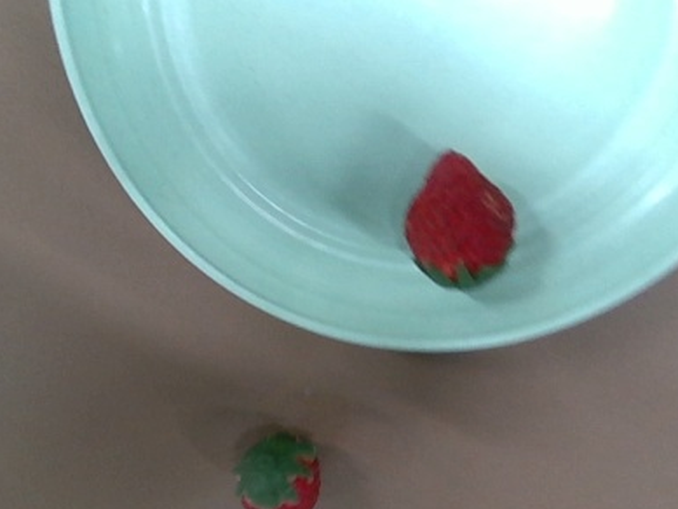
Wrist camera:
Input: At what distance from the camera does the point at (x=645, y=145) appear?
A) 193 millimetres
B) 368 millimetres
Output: A
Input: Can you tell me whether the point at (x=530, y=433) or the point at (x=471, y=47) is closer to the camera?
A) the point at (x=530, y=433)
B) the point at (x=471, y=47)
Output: B
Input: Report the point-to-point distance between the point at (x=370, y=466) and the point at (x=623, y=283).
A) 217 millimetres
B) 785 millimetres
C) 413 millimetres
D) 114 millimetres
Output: D
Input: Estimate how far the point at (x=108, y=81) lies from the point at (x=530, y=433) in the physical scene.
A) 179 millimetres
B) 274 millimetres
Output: A
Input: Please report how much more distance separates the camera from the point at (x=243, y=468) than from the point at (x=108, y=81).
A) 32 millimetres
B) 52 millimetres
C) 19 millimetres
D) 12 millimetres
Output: B
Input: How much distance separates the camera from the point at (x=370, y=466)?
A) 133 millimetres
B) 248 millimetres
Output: B
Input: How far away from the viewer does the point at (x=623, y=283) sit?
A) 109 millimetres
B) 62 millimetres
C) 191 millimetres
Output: C
